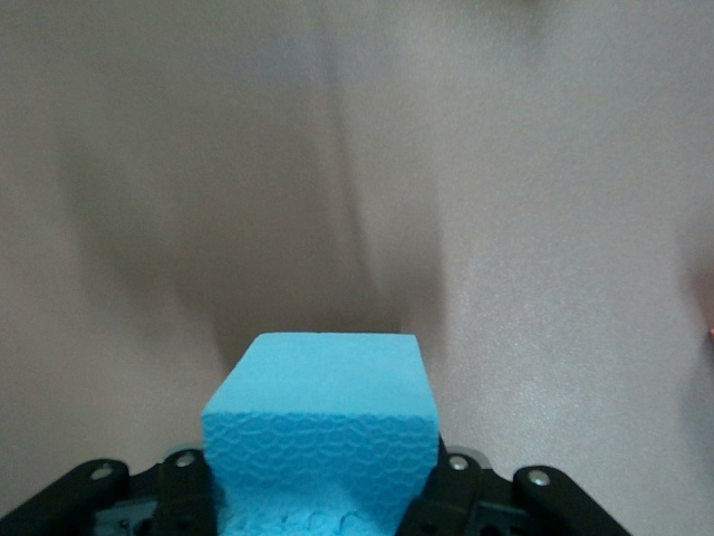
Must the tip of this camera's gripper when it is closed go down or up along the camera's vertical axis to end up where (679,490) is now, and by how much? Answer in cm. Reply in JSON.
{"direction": "down", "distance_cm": 2.6}

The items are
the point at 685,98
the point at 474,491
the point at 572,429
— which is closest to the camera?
the point at 474,491

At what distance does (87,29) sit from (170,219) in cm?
7.7

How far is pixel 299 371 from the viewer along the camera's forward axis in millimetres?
123

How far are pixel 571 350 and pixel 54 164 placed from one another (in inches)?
8.71

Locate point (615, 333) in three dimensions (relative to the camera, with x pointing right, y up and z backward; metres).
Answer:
(0.099, -0.023, -0.166)

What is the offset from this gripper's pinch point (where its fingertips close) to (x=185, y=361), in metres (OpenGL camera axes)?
(-0.065, 0.024, -0.022)

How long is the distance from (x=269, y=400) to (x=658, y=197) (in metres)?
0.152

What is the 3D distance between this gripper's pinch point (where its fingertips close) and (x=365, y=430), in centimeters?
6.9

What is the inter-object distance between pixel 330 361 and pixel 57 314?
0.137m

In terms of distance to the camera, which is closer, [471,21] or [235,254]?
[471,21]

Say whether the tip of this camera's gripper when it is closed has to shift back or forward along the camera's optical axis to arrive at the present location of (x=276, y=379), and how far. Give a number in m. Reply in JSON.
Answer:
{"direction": "back", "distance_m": 0.047}

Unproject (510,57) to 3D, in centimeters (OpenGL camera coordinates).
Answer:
(5.3, 7.6, -15.2)

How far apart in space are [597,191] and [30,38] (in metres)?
0.223

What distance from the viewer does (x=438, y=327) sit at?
0.566ft

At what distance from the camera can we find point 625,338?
0.546ft

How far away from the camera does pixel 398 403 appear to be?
0.349ft

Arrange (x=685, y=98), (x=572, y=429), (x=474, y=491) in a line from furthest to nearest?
(x=572, y=429)
(x=685, y=98)
(x=474, y=491)

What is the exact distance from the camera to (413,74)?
0.156 meters

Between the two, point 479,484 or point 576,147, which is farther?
point 576,147

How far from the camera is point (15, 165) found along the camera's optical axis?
0.176m

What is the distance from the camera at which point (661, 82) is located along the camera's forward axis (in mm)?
149

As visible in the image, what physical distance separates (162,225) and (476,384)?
0.144 meters

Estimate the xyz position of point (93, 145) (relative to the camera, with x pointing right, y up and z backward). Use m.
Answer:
(-0.107, 0.051, -0.172)

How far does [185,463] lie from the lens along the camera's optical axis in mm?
112

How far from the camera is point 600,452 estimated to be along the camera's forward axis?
0.175m

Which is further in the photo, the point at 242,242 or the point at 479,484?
the point at 242,242
